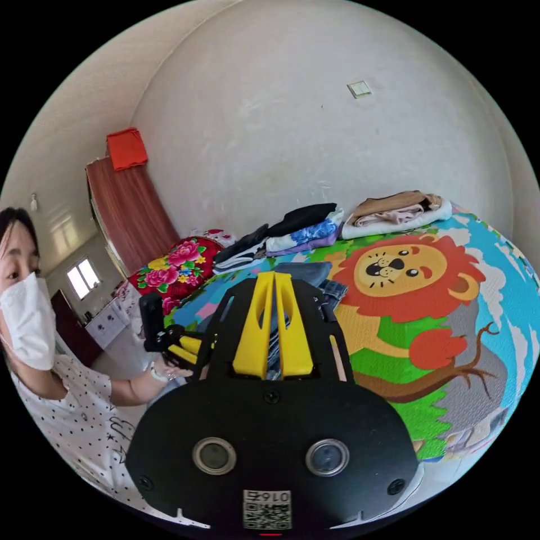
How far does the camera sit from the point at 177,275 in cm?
116.5

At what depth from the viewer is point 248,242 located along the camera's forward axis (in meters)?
1.078

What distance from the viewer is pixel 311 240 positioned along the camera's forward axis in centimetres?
88.3

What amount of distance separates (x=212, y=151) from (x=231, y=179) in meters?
0.375

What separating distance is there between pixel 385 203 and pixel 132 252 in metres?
2.455

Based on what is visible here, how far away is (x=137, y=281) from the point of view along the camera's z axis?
1073 millimetres

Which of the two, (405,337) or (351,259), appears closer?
(405,337)

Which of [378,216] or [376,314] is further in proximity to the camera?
[378,216]

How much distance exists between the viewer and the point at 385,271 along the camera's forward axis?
45.5cm

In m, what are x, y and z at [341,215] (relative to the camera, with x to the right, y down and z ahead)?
(0.490, -0.404, 0.959)

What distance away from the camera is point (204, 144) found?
115.4 cm

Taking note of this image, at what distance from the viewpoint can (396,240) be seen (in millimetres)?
574

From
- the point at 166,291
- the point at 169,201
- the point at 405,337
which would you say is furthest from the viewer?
the point at 169,201

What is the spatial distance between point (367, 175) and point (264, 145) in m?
0.842

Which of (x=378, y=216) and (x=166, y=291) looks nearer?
(x=378, y=216)

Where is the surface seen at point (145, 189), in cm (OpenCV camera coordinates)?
(-171.7, -117.9, 155.3)

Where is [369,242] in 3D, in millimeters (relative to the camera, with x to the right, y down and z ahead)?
(497, -164, 682)

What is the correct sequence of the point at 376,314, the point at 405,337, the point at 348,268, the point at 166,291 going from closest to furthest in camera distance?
the point at 405,337, the point at 376,314, the point at 348,268, the point at 166,291

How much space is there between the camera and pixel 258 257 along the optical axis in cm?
110.6

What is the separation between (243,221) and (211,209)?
427 mm

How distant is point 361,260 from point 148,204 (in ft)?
7.992

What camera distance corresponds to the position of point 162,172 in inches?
60.03

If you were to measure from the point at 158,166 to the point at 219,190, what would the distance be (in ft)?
3.736
